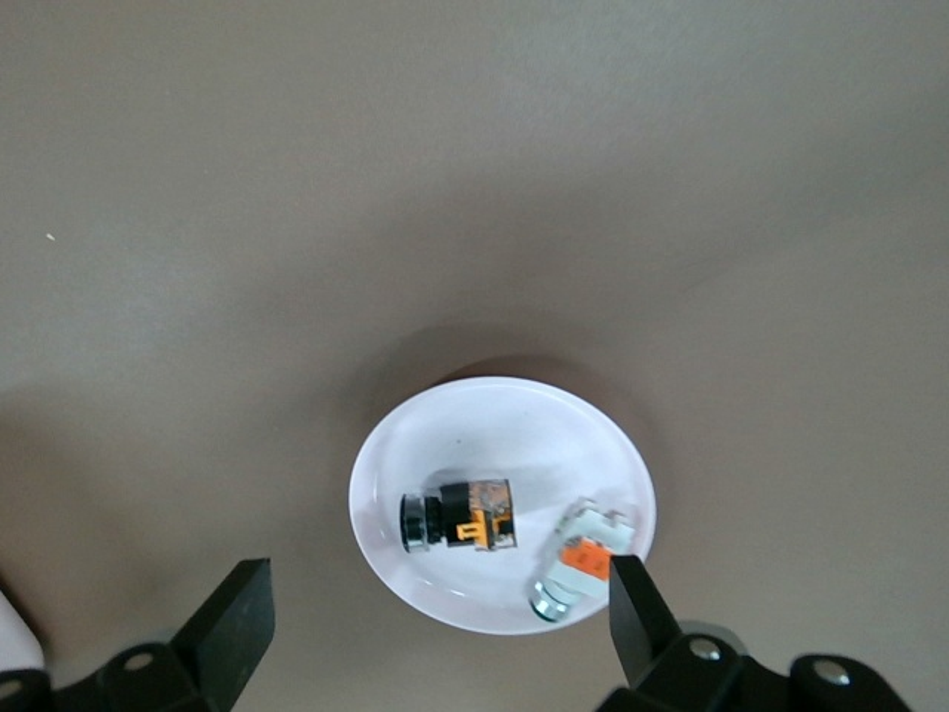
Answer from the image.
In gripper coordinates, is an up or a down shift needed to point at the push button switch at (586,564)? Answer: Down.
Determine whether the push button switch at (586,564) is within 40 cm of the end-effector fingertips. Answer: Yes.
